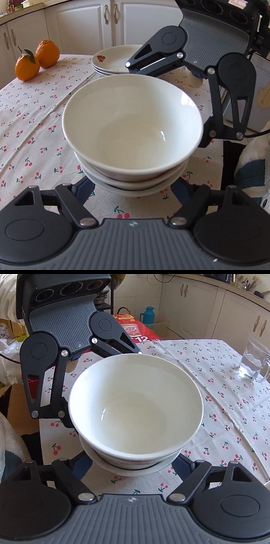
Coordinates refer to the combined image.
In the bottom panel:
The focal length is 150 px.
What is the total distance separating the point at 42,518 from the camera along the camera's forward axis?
0.119ft

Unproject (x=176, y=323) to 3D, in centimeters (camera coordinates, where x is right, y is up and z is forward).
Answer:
(45.5, 95.4, 147.8)

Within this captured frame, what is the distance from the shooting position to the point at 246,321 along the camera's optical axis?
767mm

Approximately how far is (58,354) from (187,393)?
0.13 m

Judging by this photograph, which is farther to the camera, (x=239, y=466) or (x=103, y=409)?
(x=103, y=409)

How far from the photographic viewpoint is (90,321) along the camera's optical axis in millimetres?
154

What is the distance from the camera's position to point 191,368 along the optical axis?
0.32 metres

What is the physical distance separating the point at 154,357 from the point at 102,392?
6.0 centimetres

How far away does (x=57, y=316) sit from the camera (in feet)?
0.42

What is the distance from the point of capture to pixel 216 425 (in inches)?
8.95

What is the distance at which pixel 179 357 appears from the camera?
34.4 centimetres

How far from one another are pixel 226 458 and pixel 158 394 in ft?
0.48

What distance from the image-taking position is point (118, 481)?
164 millimetres

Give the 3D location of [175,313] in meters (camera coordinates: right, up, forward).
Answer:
(0.443, 1.046, 1.425)

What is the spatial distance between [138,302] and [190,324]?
0.64 meters

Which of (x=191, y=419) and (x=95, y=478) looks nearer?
(x=191, y=419)
